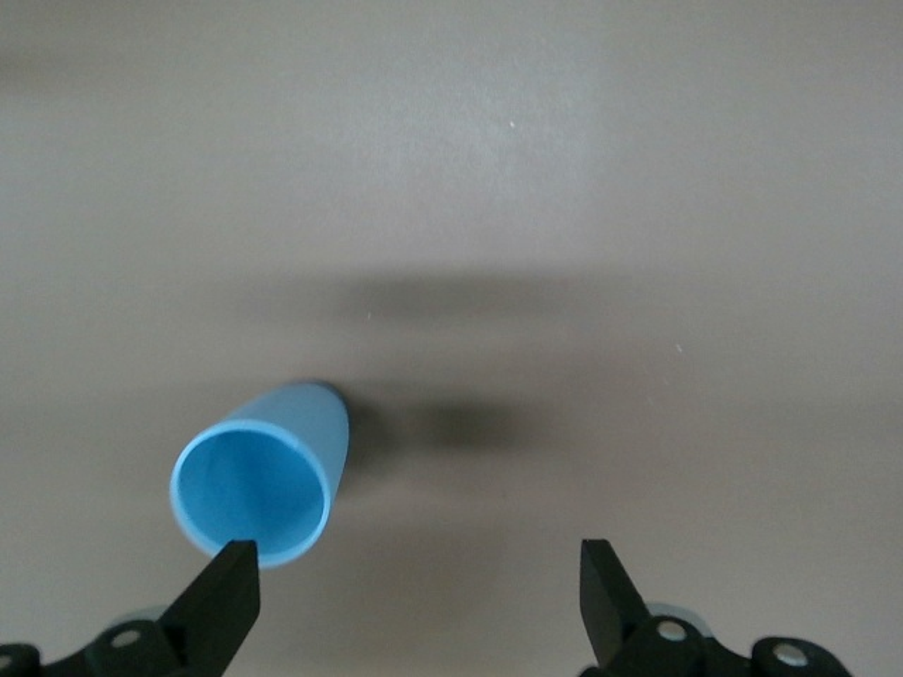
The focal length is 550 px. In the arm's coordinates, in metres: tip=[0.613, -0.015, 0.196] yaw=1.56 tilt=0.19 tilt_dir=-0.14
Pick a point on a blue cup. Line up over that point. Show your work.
Blue cup: at (254, 487)
Going straight down, the gripper lands at: (446, 355)
Offset right in the image ≈ -0.118 m
Offset up in the image ≈ -0.067 m
Image right, in the arm's axes = (cos(yaw), sin(yaw)) = (cos(1.56), sin(1.56)) = (0.011, 1.000)
Image up, in the arm's axes = (-sin(yaw), cos(yaw)) = (-1.000, 0.011)
Move = offset right * image right + offset up * image up = -0.118 * (0.011, 1.000) + (-0.067) * (-1.000, 0.011) = (0.066, -0.119) m
New position = tip + move = (0.613, -0.015) + (0.066, -0.119) = (0.679, -0.134) m
Distance to move = sqrt(0.066^2 + (-0.119)^2) = 0.136 m
Lined up to begin with (within 0.02 m)? 0.136 >= 0.02, so no
